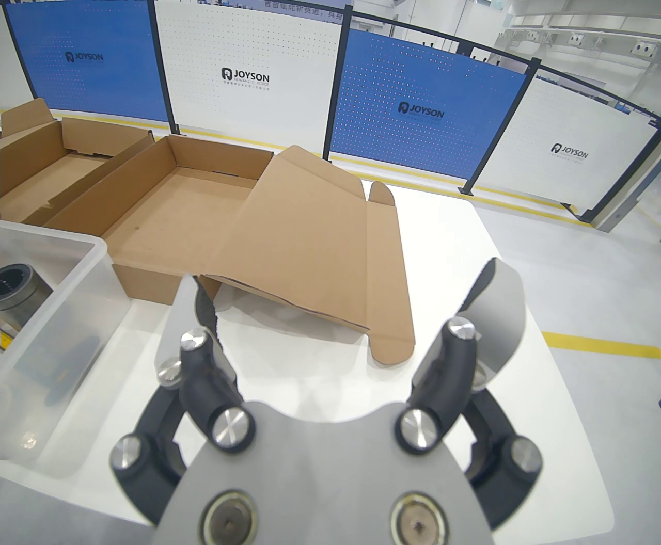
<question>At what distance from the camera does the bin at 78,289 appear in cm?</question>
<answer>Approximately 20.0 cm.</answer>
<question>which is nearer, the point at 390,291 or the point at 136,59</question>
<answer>Looks like the point at 390,291.</answer>
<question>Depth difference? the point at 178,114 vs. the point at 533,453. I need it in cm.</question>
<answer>217.6 cm.</answer>
